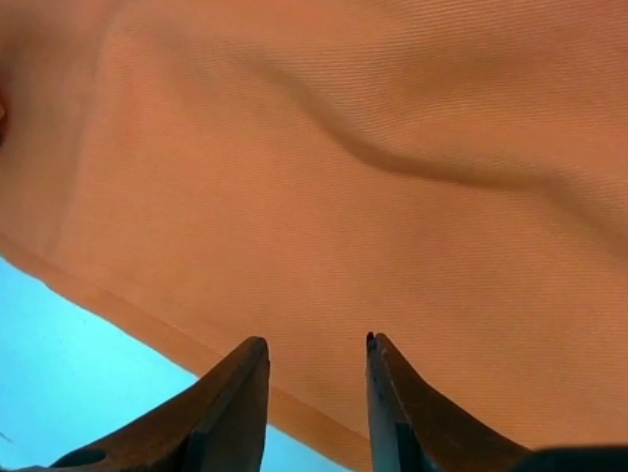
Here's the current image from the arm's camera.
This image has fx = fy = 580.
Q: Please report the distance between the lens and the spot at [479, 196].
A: 8.9 inches
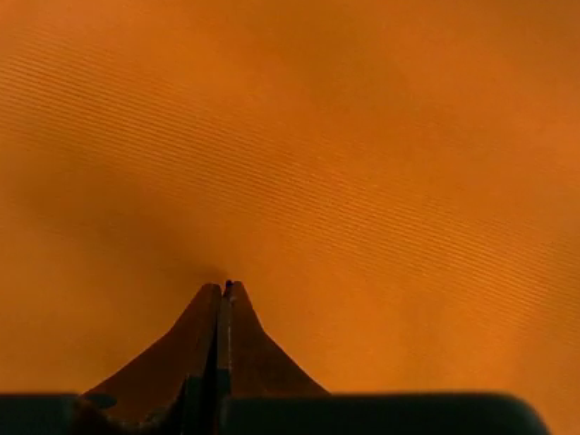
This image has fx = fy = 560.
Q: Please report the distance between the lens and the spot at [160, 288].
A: 6.2 inches
